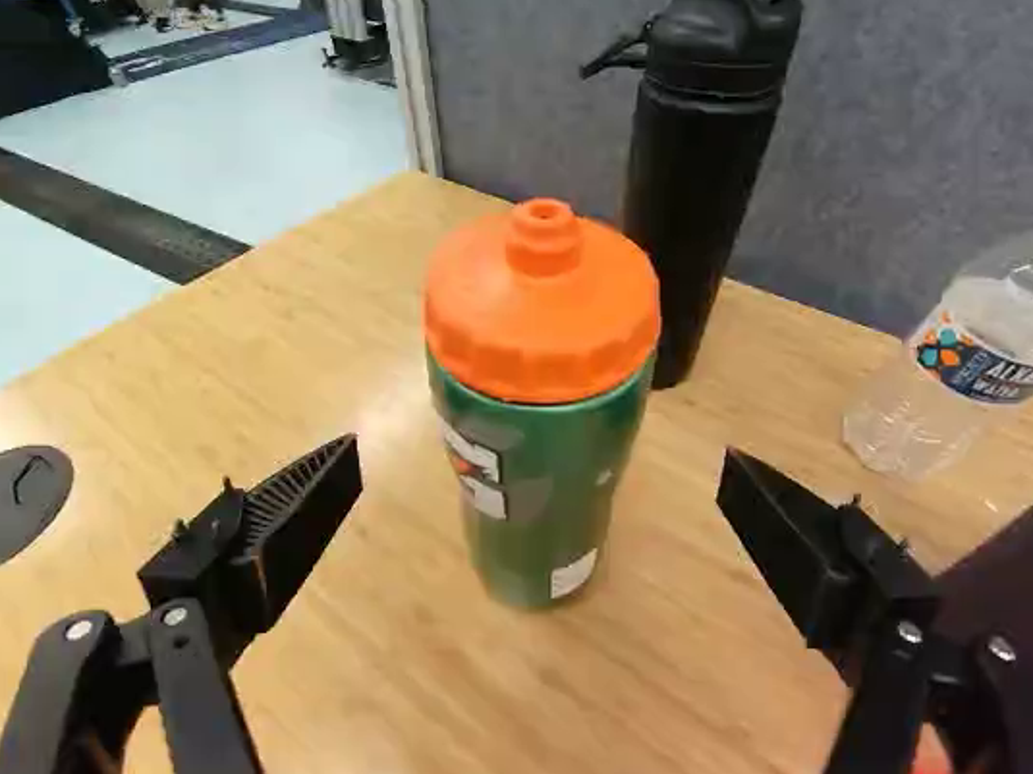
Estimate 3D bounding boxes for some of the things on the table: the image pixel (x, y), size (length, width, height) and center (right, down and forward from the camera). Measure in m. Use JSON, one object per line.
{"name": "green orange sports bottle", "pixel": [541, 319], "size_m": [0.060, 0.056, 0.217], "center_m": [0.008, 0.036, 0.190]}

